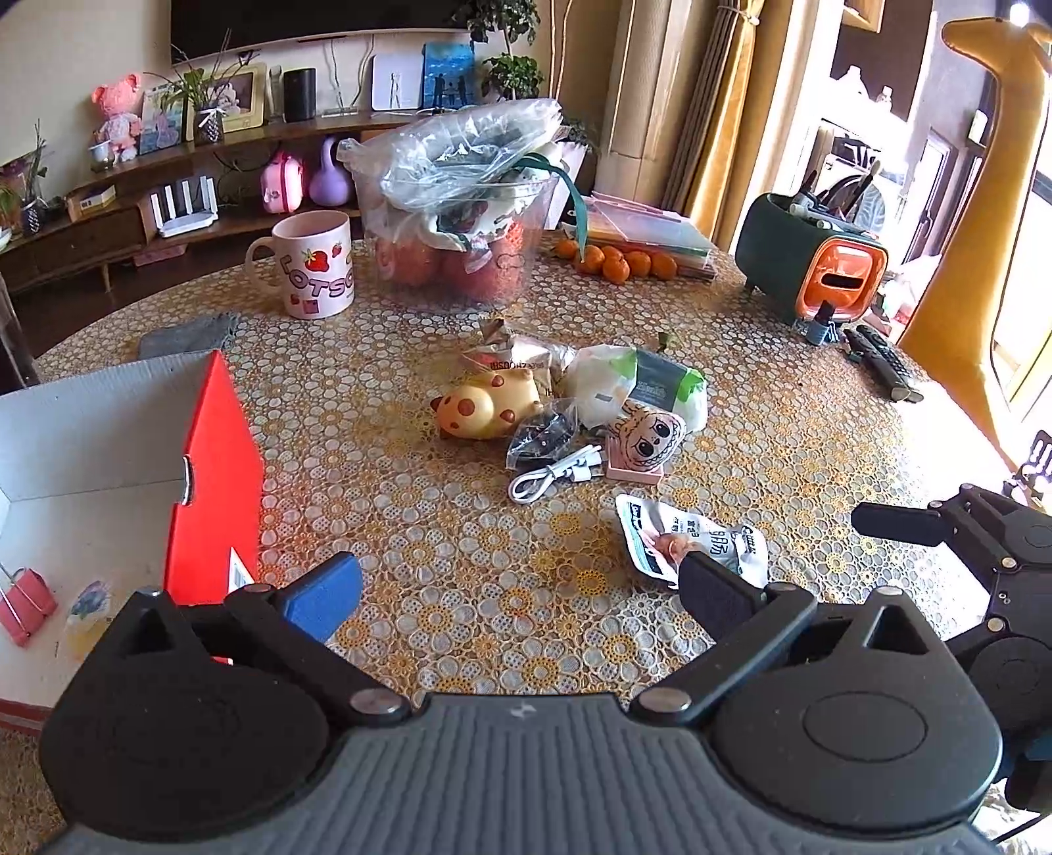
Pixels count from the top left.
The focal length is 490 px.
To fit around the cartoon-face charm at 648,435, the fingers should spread 4.9 cm.
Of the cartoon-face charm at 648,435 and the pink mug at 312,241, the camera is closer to the cartoon-face charm.
